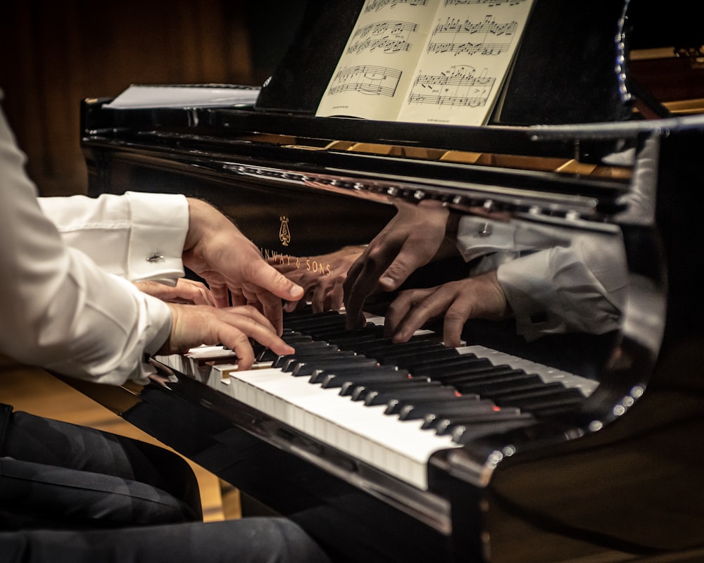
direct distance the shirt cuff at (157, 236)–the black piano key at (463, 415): 1.6 feet.
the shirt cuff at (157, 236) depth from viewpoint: 4.6 feet.
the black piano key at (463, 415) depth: 3.5 feet.
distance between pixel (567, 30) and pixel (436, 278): 1.0 feet.
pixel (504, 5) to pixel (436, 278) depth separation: 0.6 feet.
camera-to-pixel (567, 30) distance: 4.3 feet.
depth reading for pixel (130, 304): 3.7 feet.
